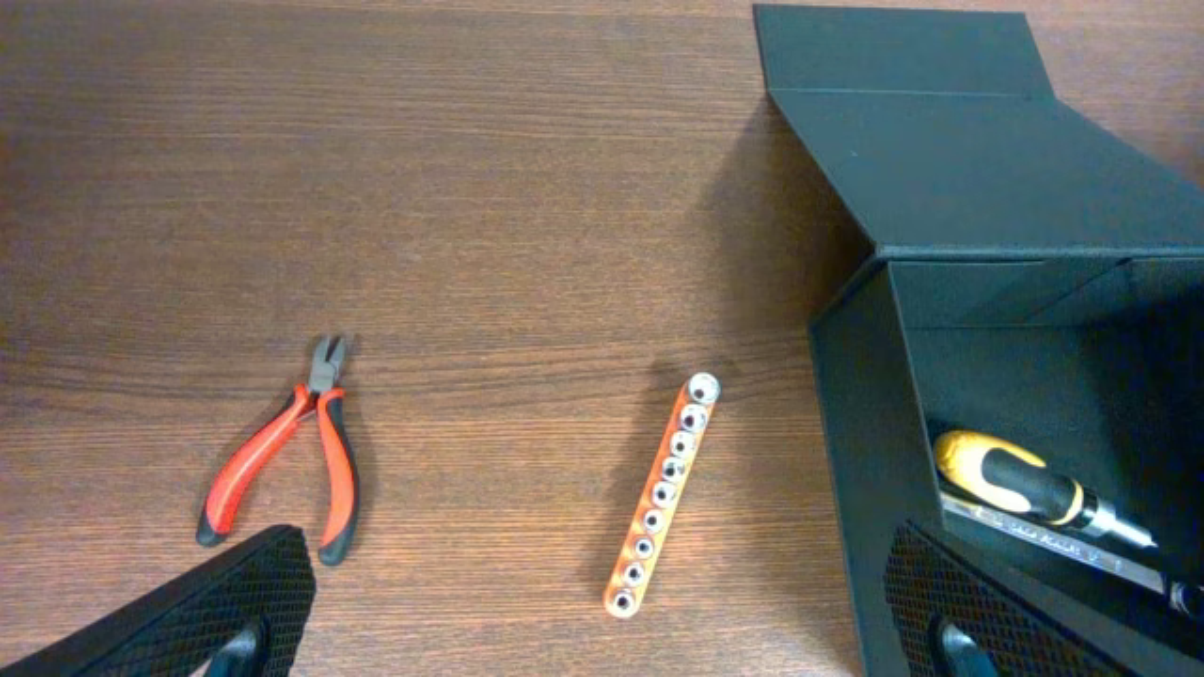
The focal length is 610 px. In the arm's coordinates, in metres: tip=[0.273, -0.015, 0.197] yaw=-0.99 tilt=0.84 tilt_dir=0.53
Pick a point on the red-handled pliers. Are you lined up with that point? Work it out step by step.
Red-handled pliers: at (315, 395)
Spot straight below the gripper: (575, 574)
Error right in the picture ≈ -0.129 m
Error up in the picture ≈ 0.080 m
Picture right, in the arm's axes = (cos(yaw), sin(yaw)) = (cos(-0.99), sin(-0.99)) = (0.549, -0.836)
Picture up, in the arm's axes = (-sin(yaw), cos(yaw)) = (0.836, 0.549)
Move = error right * picture right + error up * picture up = -0.129 * (0.549, -0.836) + 0.080 * (0.836, 0.549) = (-0.004, 0.152) m
New position = tip + move = (0.273, -0.015) + (-0.004, 0.152) = (0.269, 0.137) m
Distance to move = sqrt((-0.004)^2 + 0.152^2) = 0.152 m
Lined up (within 0.02 m)? 0.152 >= 0.02, so no
